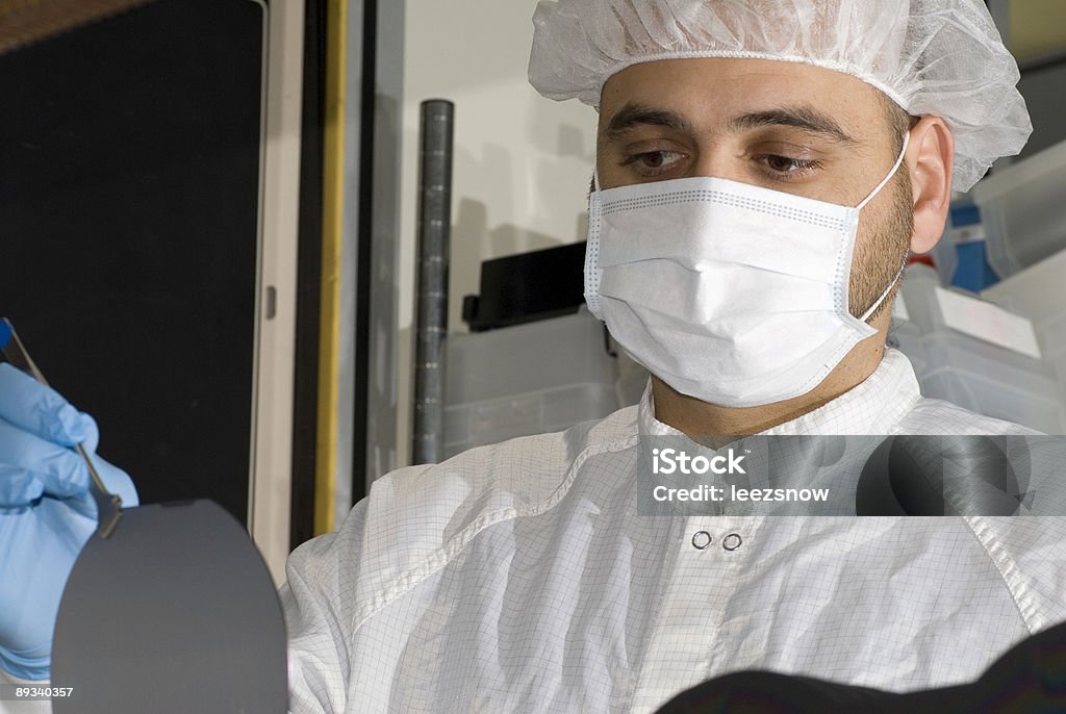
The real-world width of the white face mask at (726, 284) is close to 14.5 centimeters.
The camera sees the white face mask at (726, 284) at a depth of 90.9 centimeters.
